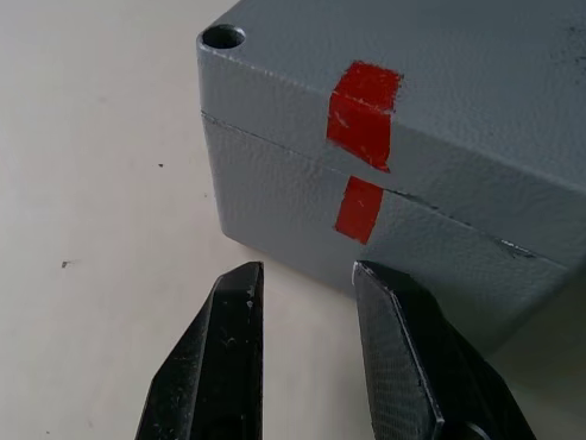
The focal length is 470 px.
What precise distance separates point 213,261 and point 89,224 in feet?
0.133

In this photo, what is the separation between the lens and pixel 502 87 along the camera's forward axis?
0.254 feet

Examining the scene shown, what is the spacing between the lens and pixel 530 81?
0.079m

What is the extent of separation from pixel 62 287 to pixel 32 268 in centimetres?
1.2

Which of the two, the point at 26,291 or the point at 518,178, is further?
the point at 26,291

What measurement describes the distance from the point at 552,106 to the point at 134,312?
0.103 m

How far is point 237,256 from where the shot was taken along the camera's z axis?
130 mm

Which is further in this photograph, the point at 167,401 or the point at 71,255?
the point at 71,255

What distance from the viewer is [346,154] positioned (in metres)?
0.080

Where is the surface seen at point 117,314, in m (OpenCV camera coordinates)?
(-0.047, 0.025, 0.121)

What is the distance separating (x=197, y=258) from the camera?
0.130 metres

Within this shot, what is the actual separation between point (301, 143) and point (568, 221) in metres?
0.043

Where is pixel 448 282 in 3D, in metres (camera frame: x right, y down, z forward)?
(0.030, 0.012, 0.091)

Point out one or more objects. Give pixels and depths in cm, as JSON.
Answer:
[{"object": "shallow grey lid", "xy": [457, 86], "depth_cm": 7.7}]

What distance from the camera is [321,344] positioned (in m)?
0.115

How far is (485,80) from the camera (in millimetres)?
78

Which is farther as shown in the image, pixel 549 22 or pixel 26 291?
pixel 26 291

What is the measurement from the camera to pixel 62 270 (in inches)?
5.03
